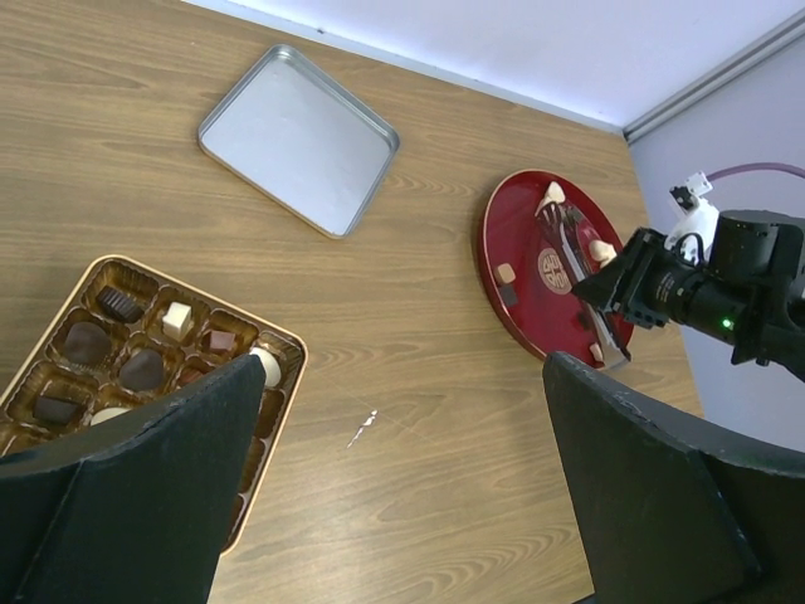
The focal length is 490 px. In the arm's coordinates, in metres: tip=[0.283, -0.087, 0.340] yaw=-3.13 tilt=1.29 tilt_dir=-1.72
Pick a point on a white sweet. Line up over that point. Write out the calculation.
White sweet: at (177, 320)
Where the gripper would land: (215, 447)
Offset right in the image ≈ -0.048 m
Offset up in the image ≈ 0.096 m
Image right, in the arm's axes = (cos(yaw), sin(yaw)) = (cos(-3.13), sin(-3.13)) = (-1.000, -0.012)
Image up, in the arm's axes = (-sin(yaw), cos(yaw)) = (0.012, -1.000)
Move = offset right × image right + offset up × image up = -0.048 × (-1.000, -0.012) + 0.096 × (0.012, -1.000) = (0.049, -0.095) m
New position = tip + move = (0.283, -0.087) + (0.049, -0.095) = (0.332, -0.182) m
Distance to move = √(0.049² + (-0.095)²) = 0.107 m
Lined up before the move (within 0.02 m)? 0.107 ≥ 0.02, so no
